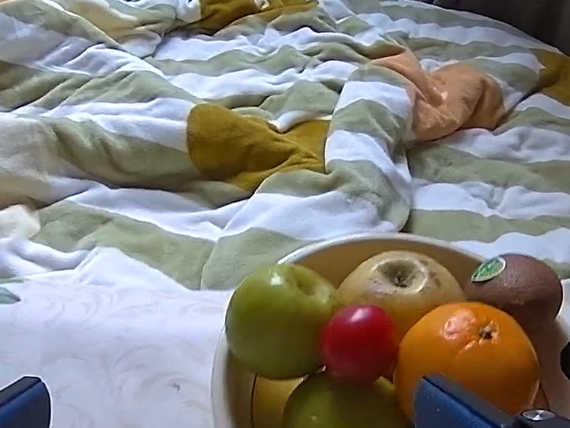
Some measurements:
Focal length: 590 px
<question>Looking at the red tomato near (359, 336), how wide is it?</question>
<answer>2.8 centimeters.</answer>
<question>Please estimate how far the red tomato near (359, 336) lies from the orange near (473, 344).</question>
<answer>4.2 centimeters.</answer>
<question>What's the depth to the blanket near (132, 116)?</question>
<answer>66.1 centimeters.</answer>
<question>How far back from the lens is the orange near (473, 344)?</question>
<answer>19.0 centimeters.</answer>
